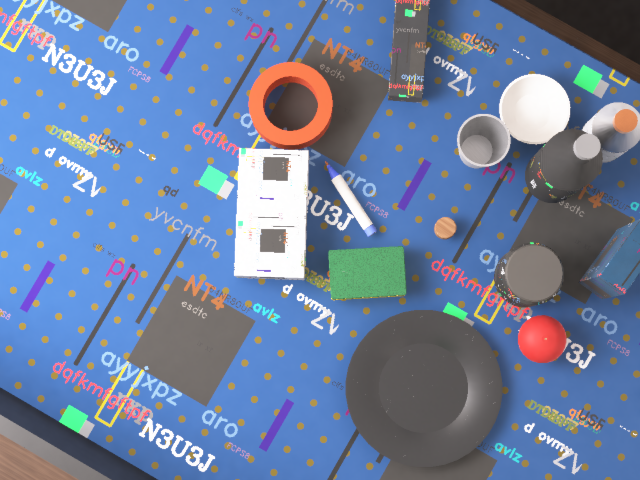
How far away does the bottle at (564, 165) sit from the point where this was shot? about 6.2 ft
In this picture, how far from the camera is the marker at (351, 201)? about 6.9 ft
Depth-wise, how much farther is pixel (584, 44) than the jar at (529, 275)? about 3.0 ft
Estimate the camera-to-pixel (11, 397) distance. about 6.8 ft
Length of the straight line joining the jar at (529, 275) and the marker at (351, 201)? about 0.9 ft
